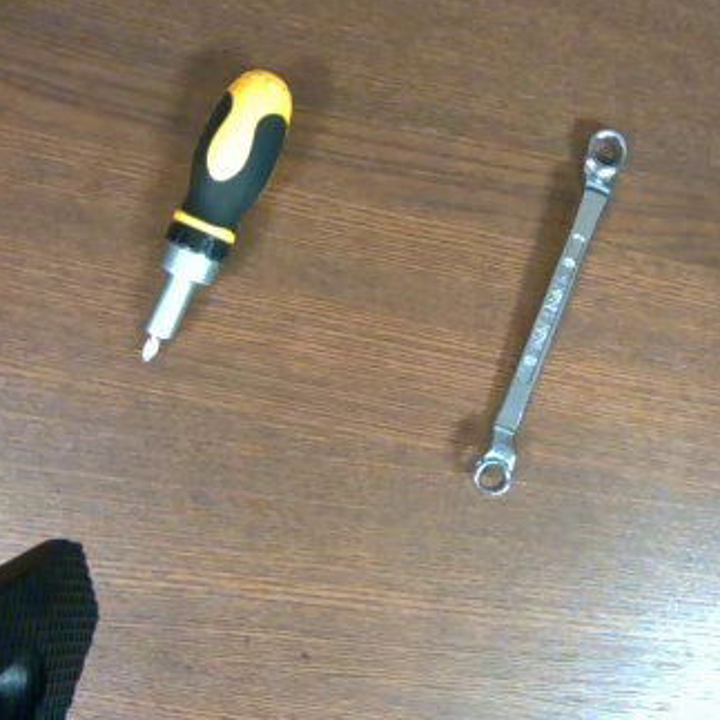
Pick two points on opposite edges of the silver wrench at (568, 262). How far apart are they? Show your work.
True size ≈ 16.9 cm
Endpoints: (488, 494), (614, 132)
Apparent size = sqrt((614 - 488)^2 + (494 - 132)^2) = 383 px
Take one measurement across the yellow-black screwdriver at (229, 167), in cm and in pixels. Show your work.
True size ≈ 11.0 cm
Endpoints: (147, 334), (275, 77)
Apparent size = sqrt((275 - 147)^2 + (334 - 77)^2) = 287 px
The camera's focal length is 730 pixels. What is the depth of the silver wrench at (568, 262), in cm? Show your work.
Distance from the camera = focal length * true size / apparent size = 730 * 16.9 / 383 = 32.2 cm
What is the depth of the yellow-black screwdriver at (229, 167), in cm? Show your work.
Distance from the camera = focal length * true size / apparent size = 730 * 11.0 / 287 = 28.0 cm
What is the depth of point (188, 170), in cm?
29.5
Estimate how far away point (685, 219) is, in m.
0.331
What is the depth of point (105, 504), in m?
0.285
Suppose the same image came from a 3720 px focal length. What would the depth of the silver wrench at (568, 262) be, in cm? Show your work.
Distance from the camera = focal length * true size / apparent size = 3720 * 16.9 / 383 = 164.1 cm
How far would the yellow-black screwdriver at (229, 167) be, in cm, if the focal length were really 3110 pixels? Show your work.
Distance from the camera = focal length * true size / apparent size = 3110 * 11.0 / 287 = 119.2 cm
